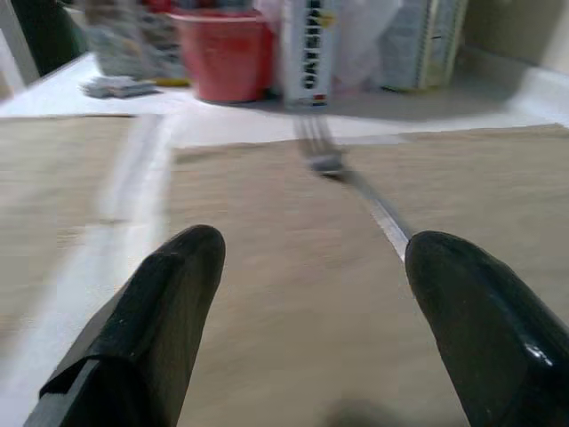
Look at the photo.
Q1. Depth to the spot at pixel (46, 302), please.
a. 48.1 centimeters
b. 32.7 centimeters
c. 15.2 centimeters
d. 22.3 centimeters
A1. c. 15.2 centimeters

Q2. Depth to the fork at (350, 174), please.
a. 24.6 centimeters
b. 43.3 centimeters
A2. a. 24.6 centimeters

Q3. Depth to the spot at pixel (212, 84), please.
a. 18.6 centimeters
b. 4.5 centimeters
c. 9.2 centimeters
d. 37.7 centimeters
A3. d. 37.7 centimeters

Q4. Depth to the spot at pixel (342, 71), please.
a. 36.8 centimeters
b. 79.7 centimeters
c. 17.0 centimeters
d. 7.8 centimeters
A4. a. 36.8 centimeters

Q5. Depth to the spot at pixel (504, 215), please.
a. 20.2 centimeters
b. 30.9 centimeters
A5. a. 20.2 centimeters

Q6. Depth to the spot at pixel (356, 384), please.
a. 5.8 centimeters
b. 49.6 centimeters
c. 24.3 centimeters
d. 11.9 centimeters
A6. d. 11.9 centimeters

